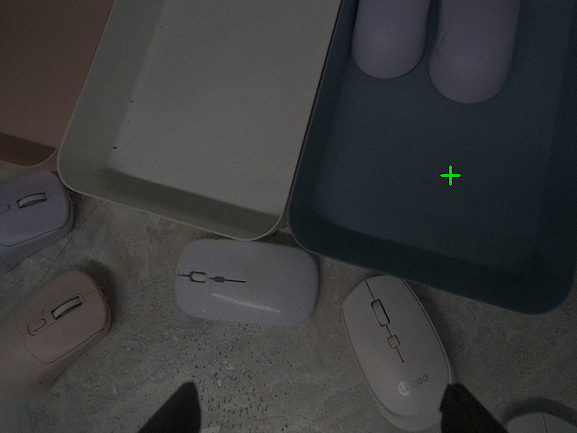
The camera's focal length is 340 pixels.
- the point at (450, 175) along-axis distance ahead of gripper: 19.1 cm
